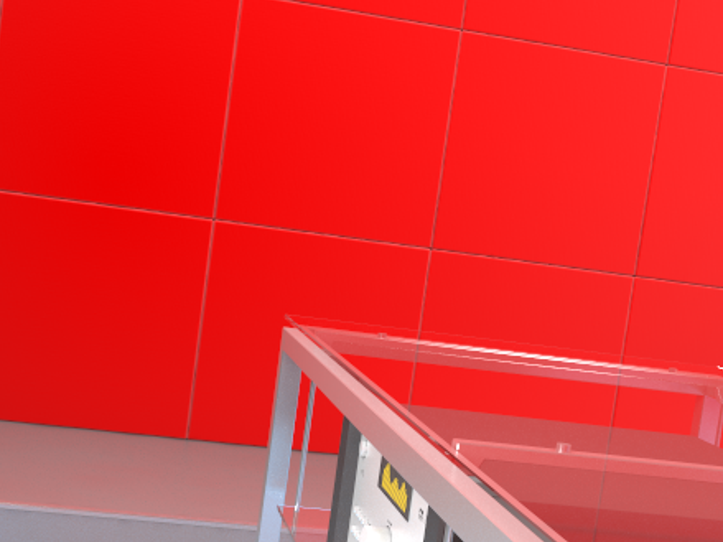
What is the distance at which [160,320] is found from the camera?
10.8 ft

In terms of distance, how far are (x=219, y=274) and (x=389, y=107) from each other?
0.54 m

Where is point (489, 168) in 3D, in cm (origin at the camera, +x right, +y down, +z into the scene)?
(30, -23, 338)

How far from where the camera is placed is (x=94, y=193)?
3237 mm

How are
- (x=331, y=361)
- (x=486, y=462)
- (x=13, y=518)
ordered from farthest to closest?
(x=13, y=518), (x=331, y=361), (x=486, y=462)

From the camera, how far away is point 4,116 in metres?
3.19

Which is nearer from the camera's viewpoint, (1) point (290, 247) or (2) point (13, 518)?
(2) point (13, 518)

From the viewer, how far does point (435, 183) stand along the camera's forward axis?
3359mm

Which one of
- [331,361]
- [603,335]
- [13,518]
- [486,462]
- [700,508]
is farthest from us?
[603,335]

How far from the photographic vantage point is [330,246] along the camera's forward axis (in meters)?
3.33

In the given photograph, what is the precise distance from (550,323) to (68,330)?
1106mm

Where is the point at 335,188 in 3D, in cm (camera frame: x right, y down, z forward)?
(-6, -18, 332)

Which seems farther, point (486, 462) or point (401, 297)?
point (401, 297)

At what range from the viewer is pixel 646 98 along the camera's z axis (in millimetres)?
3430

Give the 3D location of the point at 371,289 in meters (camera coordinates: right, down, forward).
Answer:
(0.02, 0.04, 3.35)

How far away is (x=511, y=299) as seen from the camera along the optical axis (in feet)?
11.2

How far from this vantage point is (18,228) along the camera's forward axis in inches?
127

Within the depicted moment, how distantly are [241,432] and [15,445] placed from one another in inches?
21.6

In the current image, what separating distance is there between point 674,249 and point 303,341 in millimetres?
2066

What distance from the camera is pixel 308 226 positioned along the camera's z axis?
3318 mm

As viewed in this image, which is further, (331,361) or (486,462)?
(331,361)

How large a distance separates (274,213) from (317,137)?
195mm

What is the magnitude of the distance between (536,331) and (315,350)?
6.49 feet
